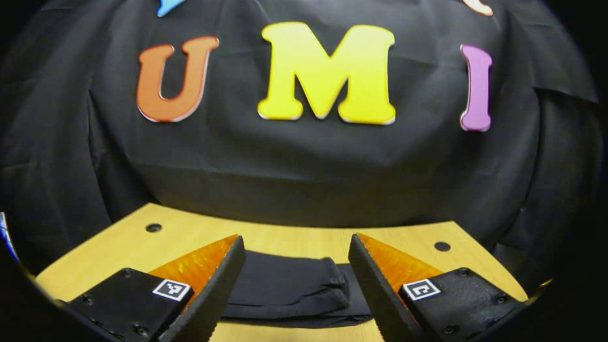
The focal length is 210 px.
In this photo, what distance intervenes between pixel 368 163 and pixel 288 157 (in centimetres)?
18.0

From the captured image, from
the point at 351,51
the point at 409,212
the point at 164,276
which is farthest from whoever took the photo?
the point at 409,212

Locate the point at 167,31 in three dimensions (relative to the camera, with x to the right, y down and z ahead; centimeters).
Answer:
(-40.2, -45.4, 37.8)

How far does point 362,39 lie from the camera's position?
364 millimetres

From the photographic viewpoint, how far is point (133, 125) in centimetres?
44.6

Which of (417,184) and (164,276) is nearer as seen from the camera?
(164,276)

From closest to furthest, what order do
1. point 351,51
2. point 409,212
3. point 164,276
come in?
point 164,276
point 351,51
point 409,212

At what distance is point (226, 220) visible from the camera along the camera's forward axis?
54.2 centimetres

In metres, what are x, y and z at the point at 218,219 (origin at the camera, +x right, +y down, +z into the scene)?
(-0.240, 0.159, 0.543)

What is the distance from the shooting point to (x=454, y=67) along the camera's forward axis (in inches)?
12.98

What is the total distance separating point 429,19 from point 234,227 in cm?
76.4

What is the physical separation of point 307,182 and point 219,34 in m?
0.476

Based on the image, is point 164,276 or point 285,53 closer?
point 164,276

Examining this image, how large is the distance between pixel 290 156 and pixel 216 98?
231 mm

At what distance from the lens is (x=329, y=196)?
50.2 centimetres

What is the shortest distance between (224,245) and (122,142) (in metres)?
0.619

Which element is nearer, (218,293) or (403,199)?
(218,293)

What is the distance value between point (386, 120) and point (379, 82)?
0.315 feet

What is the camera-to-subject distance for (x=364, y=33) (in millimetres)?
357

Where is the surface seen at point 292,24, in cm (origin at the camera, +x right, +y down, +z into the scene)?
(-2.6, -37.9, 36.9)

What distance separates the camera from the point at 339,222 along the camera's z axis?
0.533 metres

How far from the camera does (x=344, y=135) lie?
439 mm

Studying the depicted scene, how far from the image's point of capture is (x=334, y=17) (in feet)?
1.159
